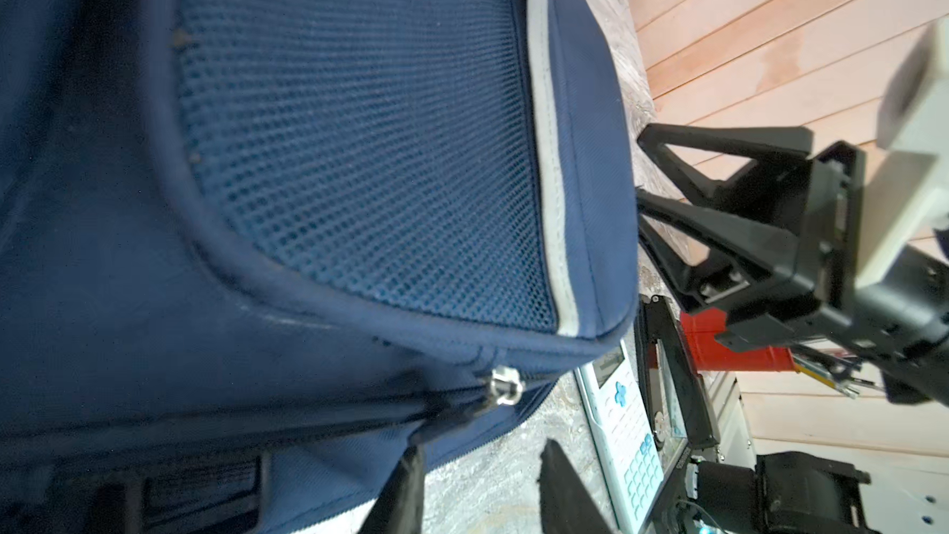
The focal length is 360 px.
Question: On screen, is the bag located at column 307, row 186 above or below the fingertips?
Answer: above

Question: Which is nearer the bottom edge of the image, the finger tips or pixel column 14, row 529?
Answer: pixel column 14, row 529

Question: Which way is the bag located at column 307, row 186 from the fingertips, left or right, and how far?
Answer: 1.1 in to the left

